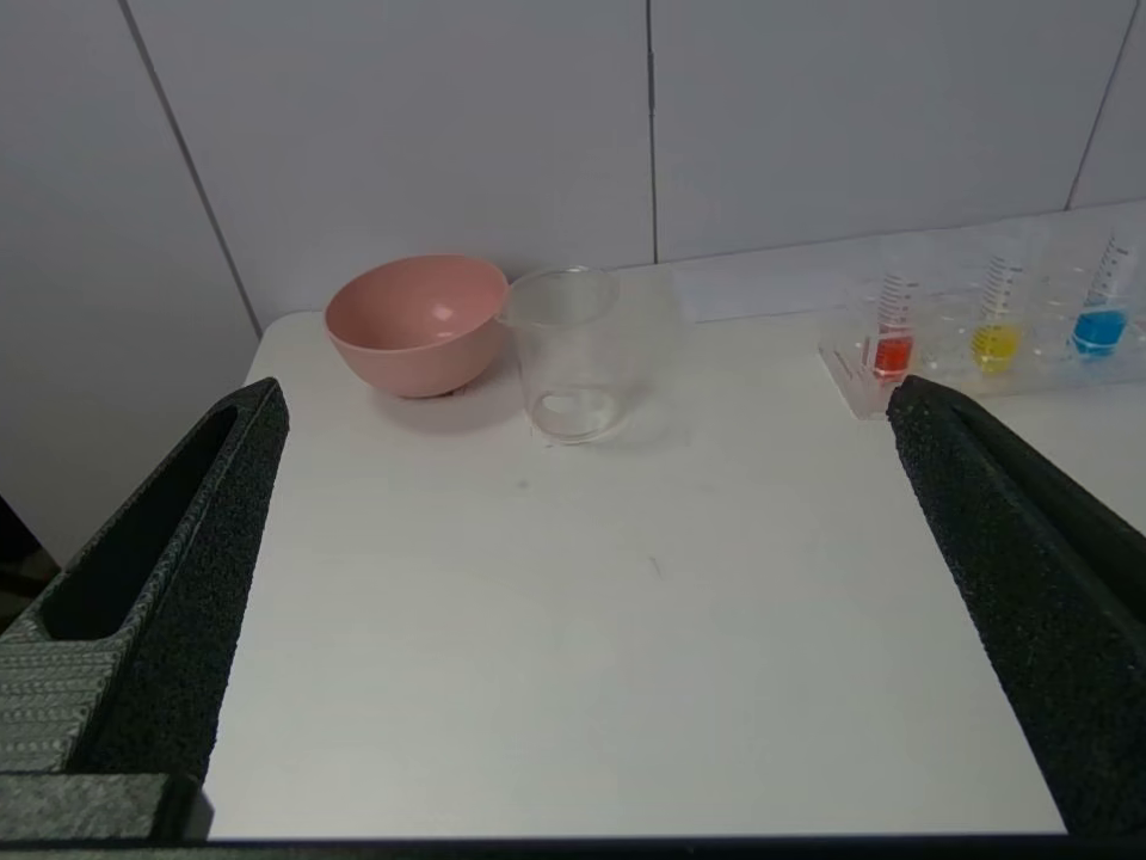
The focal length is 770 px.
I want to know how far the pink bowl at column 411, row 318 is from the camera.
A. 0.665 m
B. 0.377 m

A

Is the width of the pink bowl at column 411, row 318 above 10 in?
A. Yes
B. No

B

